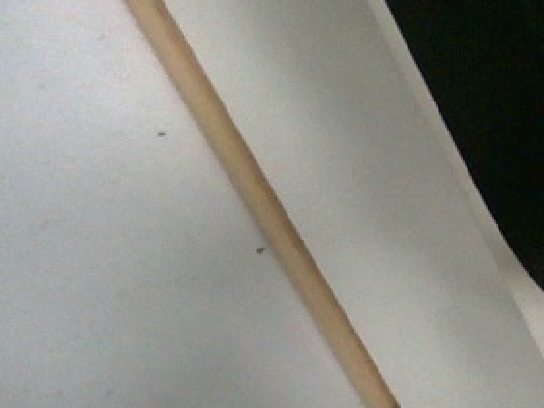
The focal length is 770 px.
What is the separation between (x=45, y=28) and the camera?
0.701ft

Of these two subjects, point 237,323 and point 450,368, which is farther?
point 237,323

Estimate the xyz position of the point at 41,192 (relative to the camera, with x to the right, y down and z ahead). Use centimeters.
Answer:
(-5.7, -0.3, 20.6)

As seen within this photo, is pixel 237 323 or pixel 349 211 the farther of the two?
pixel 237 323

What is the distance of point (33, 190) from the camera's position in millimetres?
204

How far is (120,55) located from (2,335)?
0.082 m

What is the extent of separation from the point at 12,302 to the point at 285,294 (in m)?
0.080

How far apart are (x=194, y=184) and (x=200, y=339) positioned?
1.76 inches

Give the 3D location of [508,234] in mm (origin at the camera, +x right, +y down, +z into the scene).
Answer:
(26, 3, 82)

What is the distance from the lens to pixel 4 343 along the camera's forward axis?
0.636 ft

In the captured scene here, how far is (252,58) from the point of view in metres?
0.197

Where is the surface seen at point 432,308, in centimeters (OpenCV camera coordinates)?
(4.2, 2.7, 19.6)

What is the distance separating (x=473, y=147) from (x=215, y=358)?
0.518 ft

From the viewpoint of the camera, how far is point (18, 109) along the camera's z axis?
0.676 feet

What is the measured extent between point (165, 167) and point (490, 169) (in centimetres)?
15.6

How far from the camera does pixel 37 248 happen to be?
202 mm

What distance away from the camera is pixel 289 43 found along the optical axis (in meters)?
0.182

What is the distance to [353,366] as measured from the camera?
0.241 metres

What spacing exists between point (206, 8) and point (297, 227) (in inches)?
2.55

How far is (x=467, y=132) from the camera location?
78 mm
